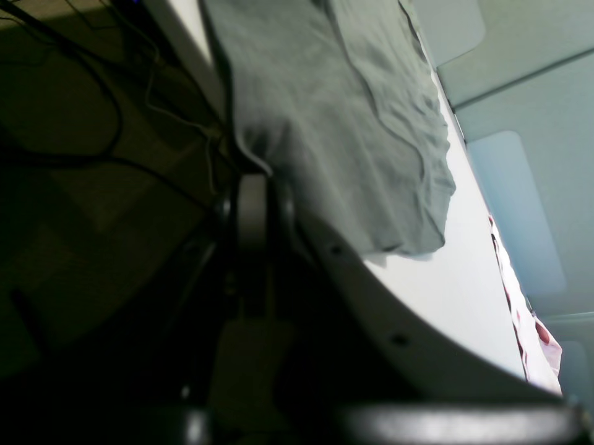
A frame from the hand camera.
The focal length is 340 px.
The depth of the spot at pixel (18, 112) is 66.3 centimetres.
The camera sees the spot at pixel (498, 132) at a depth of 84.6 centimetres.
The spot at pixel (353, 93) has a depth from the camera of 20.1 centimetres.
Looking at the spot at pixel (301, 122) and the spot at pixel (88, 75), what sits nearer the lens is the spot at pixel (301, 122).
The distance between the lens and the spot at pixel (165, 238) is 88.4 centimetres.
The camera is separated from the spot at pixel (120, 258) by 76.8 centimetres.
Taking depth into account, the spot at pixel (498, 132) and the spot at pixel (353, 93) are 78.9 centimetres apart.
